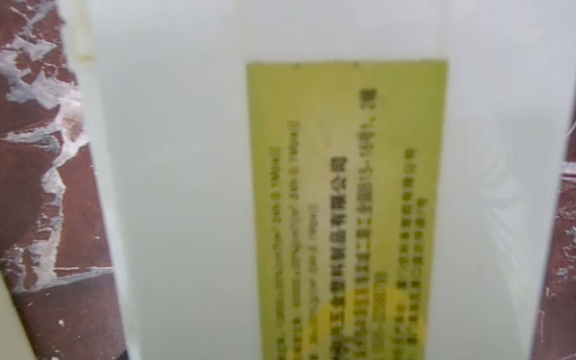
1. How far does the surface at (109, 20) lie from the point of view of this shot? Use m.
0.055 m.
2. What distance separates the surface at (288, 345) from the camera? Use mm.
Somewhere near 68 mm.
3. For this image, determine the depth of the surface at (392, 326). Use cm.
Approximately 6.7 cm.
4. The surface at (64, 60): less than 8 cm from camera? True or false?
False
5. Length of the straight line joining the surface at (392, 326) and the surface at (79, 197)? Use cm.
My estimate is 15.6 cm.
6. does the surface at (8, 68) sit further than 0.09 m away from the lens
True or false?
True
